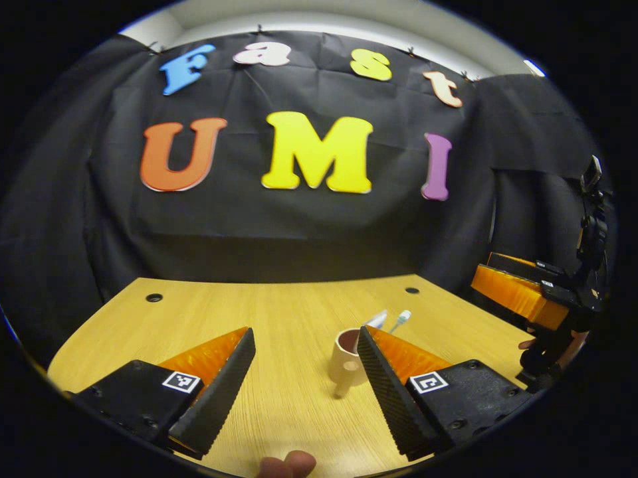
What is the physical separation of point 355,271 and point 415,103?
33.55 inches

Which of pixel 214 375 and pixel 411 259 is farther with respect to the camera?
pixel 411 259

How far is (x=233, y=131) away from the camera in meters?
0.545

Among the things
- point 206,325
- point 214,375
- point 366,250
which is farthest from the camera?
point 366,250

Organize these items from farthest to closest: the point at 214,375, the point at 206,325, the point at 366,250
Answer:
the point at 366,250 → the point at 206,325 → the point at 214,375

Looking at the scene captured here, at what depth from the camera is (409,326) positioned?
434 millimetres

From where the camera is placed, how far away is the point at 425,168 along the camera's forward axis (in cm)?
71.1

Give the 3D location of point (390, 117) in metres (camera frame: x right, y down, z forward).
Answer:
(0.276, -0.524, 0.652)

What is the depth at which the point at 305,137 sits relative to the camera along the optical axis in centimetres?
59.6

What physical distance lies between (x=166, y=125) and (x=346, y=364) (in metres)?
0.870

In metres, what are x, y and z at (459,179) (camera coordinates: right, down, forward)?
(0.588, -0.284, 0.714)

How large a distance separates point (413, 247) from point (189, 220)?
79.8 centimetres

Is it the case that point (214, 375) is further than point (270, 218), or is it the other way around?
point (270, 218)

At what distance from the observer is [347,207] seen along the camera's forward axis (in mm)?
686

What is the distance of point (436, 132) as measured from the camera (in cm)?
70.0

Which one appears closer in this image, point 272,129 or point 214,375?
point 214,375

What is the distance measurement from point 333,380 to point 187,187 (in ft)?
2.200

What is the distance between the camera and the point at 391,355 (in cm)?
9.6

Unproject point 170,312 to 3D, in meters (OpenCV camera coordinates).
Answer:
(-0.354, 0.198, 0.388)

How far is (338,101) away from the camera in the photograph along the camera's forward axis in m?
0.594

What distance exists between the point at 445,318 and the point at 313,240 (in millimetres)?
484

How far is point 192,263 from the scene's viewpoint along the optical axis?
0.593 metres

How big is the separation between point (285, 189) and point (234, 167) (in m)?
0.175
